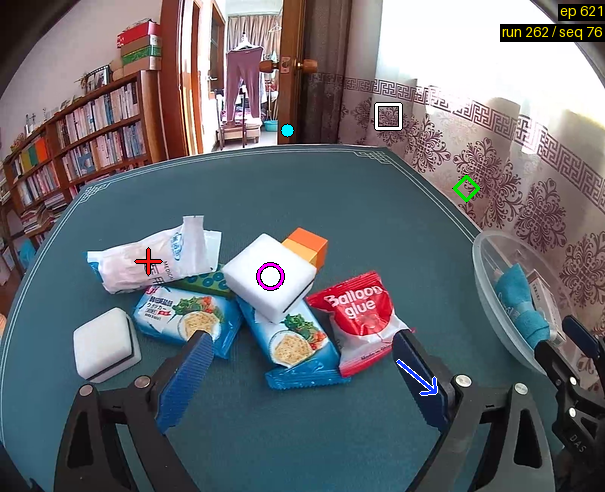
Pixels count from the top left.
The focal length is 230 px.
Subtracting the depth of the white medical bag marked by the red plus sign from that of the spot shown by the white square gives 16.1 inches.
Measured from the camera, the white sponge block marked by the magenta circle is 5.9 inches away.
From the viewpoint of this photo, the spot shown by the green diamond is 16.2 inches away.
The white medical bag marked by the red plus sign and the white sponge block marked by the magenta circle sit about 4.1 inches from each other.
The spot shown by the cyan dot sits 25.2 inches from the camera.
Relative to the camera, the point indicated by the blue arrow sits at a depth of 2.6 inches.
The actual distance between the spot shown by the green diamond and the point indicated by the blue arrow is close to 20.3 inches.
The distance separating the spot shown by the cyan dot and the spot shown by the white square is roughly 12.6 inches.
